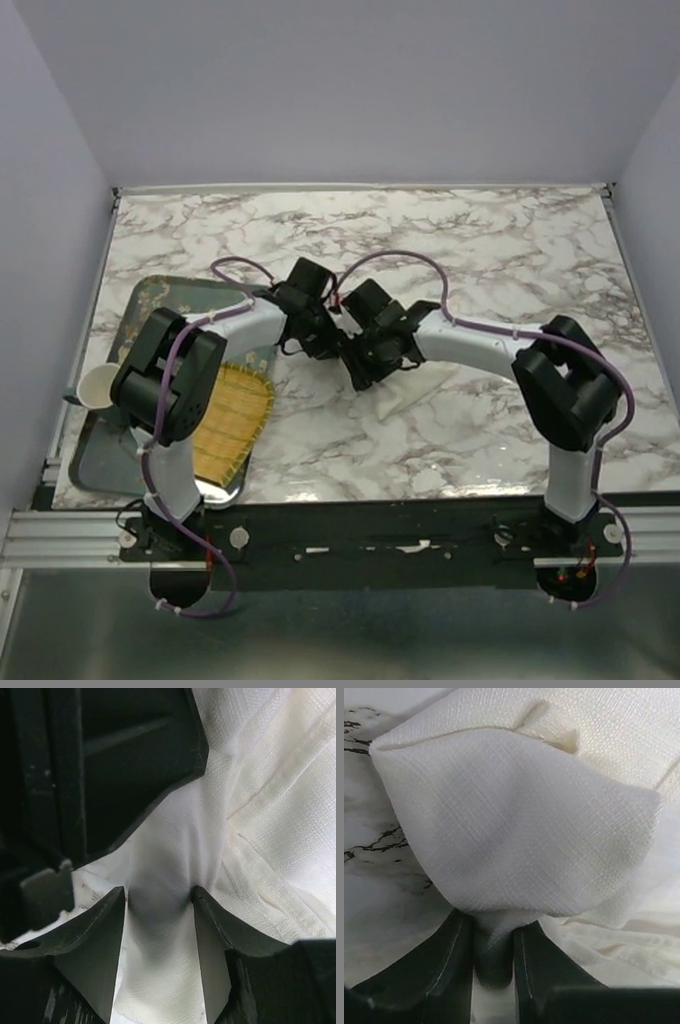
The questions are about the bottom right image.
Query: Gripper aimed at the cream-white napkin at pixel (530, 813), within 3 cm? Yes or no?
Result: No
